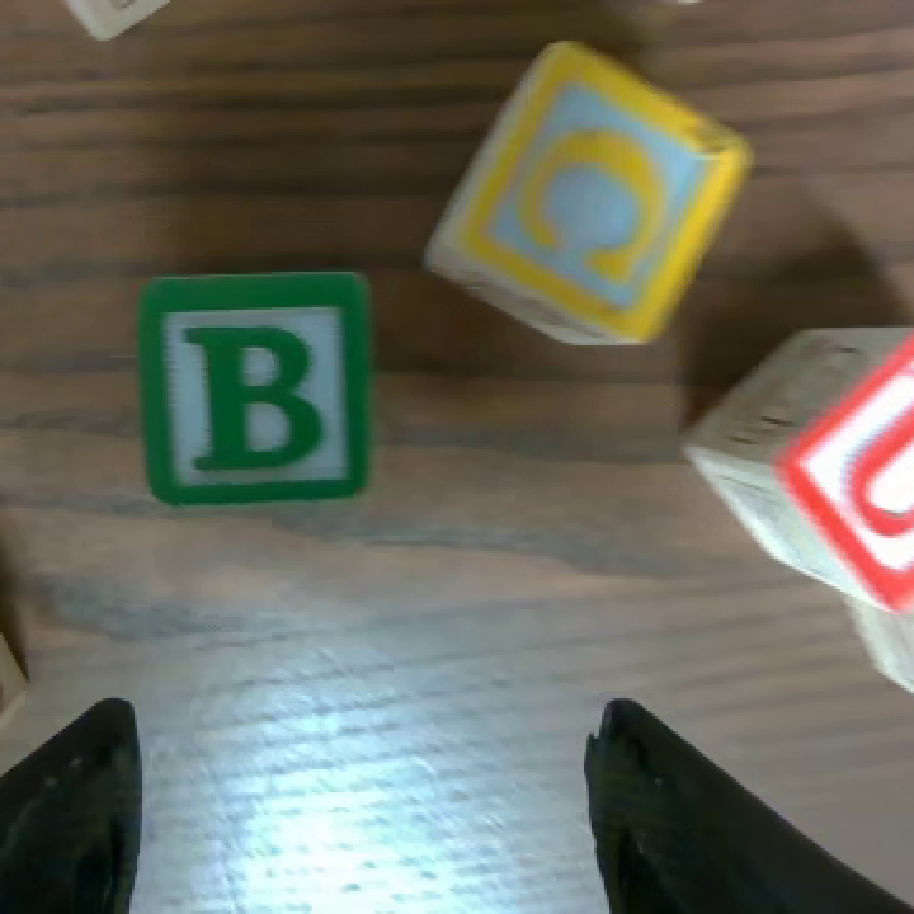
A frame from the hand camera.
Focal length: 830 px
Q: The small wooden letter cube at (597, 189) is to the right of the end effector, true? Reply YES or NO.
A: YES
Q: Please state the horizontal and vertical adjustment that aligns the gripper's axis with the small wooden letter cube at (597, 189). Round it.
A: right: 0.03 metres, up: 0.06 metres
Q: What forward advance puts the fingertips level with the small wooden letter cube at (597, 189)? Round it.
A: around 0.04 metres
